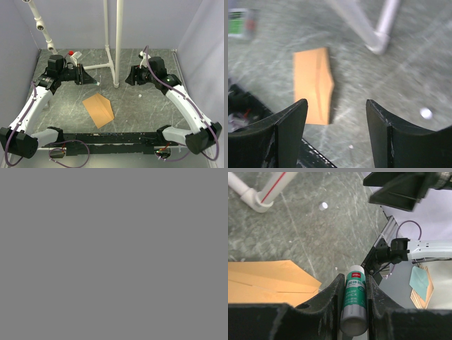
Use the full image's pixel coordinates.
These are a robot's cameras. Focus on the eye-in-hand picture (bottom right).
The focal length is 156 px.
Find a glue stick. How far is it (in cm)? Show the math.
Location: (354, 305)
Endpoints: (343, 301), (366, 300)
Size in the image = √((366 − 343)² + (301 − 300)²) = 23 px
Actual size ≈ 1.2 cm
Distance = focal length × actual size ÷ size in the image = 156 × 1.2 ÷ 23 = 8.1 cm
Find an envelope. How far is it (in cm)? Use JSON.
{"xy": [258, 280], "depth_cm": 33.2}
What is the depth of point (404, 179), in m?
0.232
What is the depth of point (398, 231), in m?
0.866
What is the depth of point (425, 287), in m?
1.000
